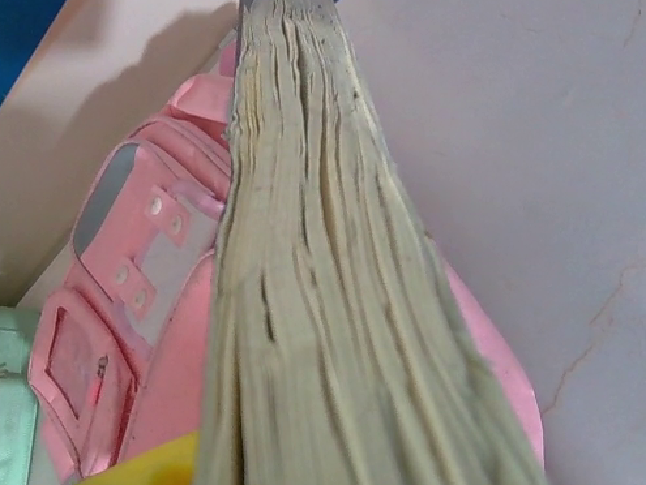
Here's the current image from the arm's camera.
* **pixel (182, 410) camera range:** 30 centimeters
* **pixel (479, 261) camera range:** 31 centimeters
* **pixel (135, 74) camera range:** 52 centimeters
* **pixel (561, 342) camera range:** 27 centimeters
* **pixel (219, 133) camera range:** 38 centimeters
* **pixel (86, 325) camera range:** 41 centimeters
* **camera depth of pixel (470, 86):** 33 centimeters
